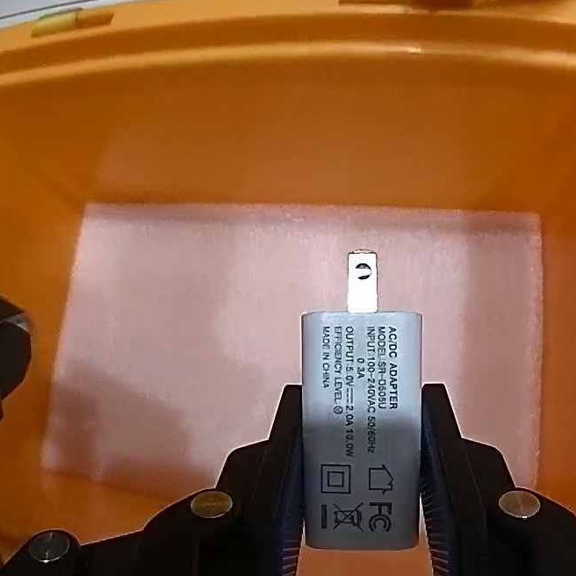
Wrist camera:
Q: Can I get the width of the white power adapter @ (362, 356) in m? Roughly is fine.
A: Approximately 0.02 m.
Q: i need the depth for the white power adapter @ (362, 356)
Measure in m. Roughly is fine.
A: It's 0.10 m away.
